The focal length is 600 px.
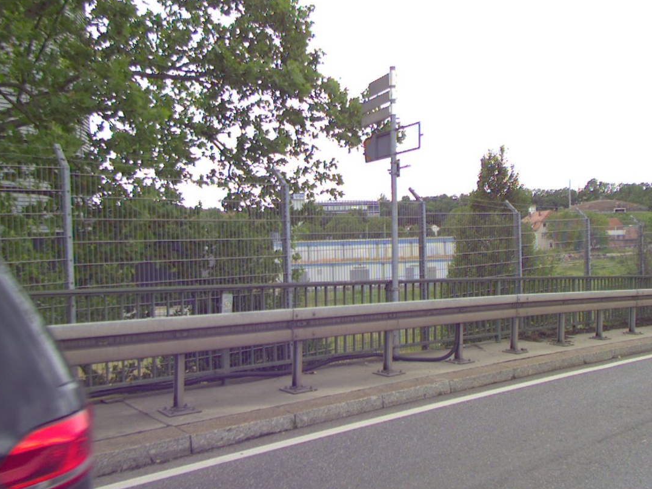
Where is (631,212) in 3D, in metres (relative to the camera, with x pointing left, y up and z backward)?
(-6.83, 0.69, -13.63)

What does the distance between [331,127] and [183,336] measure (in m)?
6.36

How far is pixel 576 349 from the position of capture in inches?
344

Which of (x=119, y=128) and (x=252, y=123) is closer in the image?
(x=119, y=128)

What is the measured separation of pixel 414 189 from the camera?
349 inches

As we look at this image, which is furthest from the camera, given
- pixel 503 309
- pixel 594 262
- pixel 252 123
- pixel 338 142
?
pixel 594 262

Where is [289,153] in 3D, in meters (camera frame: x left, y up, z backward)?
(0.69, 1.65, -11.24)

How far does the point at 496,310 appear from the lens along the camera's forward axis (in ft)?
26.5

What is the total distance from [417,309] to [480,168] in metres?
8.22

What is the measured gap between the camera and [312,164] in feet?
35.8

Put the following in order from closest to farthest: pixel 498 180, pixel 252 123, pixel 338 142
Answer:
pixel 252 123
pixel 338 142
pixel 498 180

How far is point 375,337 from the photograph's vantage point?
795 centimetres

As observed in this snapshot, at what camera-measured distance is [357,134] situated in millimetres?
11345

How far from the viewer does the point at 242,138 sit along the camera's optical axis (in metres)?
9.71

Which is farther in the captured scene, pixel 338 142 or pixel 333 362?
pixel 333 362

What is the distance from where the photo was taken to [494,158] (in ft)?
48.0

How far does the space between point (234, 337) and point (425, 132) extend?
11.4 feet

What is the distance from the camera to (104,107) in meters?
7.99

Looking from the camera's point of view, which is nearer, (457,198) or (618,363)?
(618,363)

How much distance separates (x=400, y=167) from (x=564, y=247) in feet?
16.6

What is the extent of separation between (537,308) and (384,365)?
21.2m

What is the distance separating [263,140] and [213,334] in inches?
200

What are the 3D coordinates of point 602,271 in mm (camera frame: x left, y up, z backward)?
(-5591, -516, -12283)
